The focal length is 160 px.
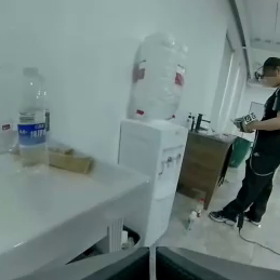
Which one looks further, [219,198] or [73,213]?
[219,198]

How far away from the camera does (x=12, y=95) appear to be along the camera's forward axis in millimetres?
486

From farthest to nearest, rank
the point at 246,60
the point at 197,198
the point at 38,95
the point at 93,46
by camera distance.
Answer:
the point at 246,60 > the point at 197,198 > the point at 93,46 > the point at 38,95

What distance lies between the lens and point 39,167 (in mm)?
346

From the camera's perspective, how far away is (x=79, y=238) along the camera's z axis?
19.9 cm

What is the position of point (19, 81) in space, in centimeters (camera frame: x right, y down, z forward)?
(-41.1, -21.1, 49.4)

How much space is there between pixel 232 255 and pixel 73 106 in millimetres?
1397

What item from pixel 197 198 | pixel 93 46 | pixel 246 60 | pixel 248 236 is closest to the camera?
pixel 93 46

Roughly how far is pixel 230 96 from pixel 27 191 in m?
4.14

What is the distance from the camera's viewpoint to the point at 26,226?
15.7 cm

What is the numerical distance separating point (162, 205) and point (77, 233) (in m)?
0.84

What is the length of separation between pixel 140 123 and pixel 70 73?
39.7cm

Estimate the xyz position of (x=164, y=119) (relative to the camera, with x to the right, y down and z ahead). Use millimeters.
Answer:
(137, -117, 910)

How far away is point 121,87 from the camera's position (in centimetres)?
86.9

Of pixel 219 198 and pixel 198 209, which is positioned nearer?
pixel 198 209

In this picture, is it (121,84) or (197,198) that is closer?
(121,84)

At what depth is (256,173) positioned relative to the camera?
103.7 cm

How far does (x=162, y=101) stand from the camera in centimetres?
83.9

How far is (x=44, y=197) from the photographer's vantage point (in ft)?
0.85

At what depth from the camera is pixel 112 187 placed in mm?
280

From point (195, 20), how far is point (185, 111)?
85.6 centimetres

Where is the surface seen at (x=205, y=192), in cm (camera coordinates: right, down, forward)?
(63.5, 50.9, 145.4)

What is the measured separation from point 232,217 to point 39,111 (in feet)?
5.29
